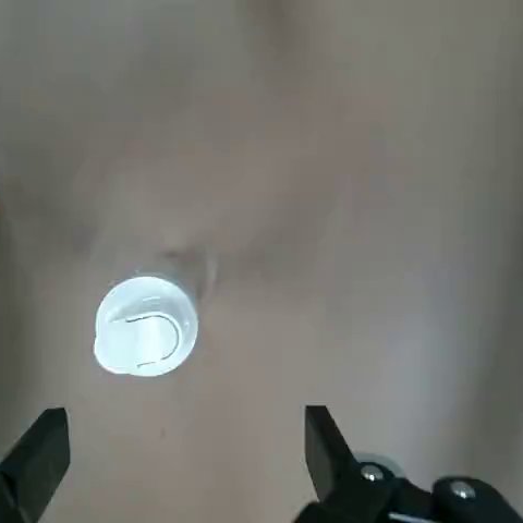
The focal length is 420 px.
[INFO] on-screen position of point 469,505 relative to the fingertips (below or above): Below.
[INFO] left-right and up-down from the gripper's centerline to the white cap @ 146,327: Left: 0.026 m, up: 0.014 m.
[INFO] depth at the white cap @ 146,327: 0.217 m.
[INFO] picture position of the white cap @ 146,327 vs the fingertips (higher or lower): Higher.
